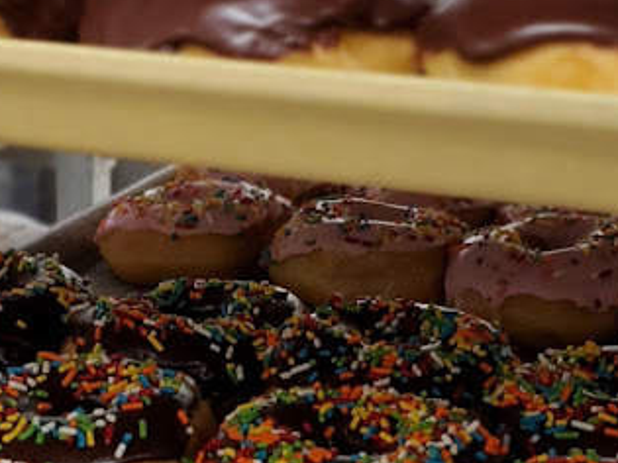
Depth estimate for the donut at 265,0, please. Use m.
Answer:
Its depth is about 0.606 m.
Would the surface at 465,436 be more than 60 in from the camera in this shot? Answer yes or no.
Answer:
no
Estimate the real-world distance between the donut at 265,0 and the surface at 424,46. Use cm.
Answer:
Around 4.6 cm.
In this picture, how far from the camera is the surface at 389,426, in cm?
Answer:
Roughly 78.7 cm.
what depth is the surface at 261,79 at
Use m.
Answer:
That's 0.572 m.
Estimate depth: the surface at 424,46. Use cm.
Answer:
About 60.9 cm.
